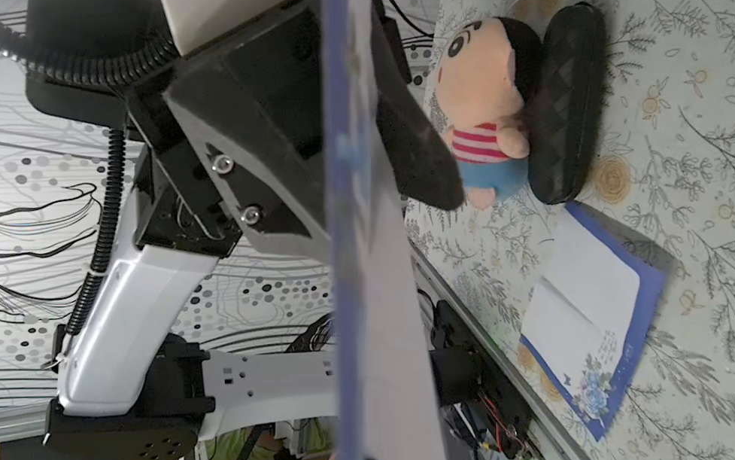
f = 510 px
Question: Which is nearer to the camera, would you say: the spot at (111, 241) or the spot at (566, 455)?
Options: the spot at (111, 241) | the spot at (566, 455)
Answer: the spot at (111, 241)

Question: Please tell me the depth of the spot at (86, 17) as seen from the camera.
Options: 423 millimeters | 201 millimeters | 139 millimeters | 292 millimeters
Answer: 201 millimeters

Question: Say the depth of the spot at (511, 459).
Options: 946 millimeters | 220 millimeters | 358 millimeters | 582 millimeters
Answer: 582 millimeters

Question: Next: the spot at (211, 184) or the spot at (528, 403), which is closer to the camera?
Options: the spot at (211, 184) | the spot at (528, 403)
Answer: the spot at (211, 184)

